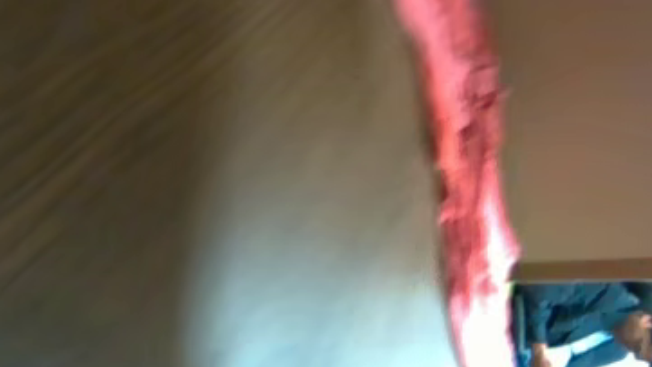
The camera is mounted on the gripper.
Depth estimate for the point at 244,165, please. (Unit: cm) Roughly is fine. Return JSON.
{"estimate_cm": 24}

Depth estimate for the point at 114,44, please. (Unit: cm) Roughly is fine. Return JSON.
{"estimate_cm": 17}

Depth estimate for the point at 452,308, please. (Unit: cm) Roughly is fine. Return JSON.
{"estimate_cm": 56}

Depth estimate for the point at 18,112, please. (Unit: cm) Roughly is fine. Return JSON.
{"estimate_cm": 14}

